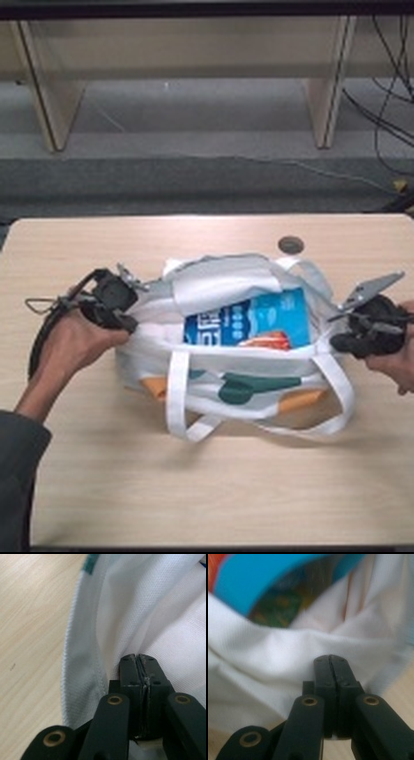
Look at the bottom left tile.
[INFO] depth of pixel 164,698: 75 mm
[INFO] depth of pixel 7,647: 232 mm
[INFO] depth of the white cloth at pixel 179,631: 123 mm
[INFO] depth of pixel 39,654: 218 mm
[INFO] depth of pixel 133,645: 126 mm
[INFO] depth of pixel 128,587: 116 mm
